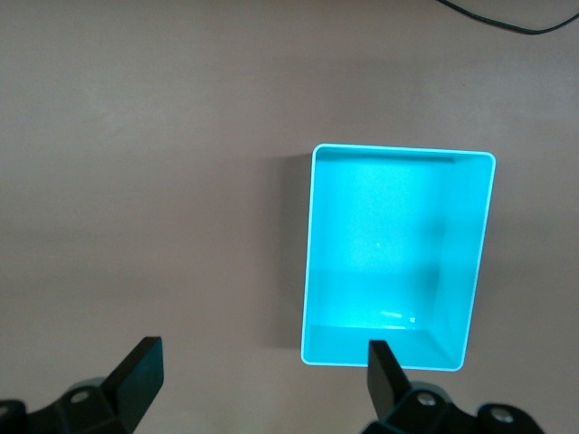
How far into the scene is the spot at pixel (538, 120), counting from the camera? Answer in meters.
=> 0.538 m
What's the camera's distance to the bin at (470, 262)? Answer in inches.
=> 19.7 in
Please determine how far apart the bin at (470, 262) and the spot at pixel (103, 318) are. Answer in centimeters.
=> 61.5 cm
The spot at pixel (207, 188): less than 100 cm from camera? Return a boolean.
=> true
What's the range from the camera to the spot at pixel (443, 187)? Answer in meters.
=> 0.561 m
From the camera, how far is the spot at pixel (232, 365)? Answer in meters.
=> 0.634 m
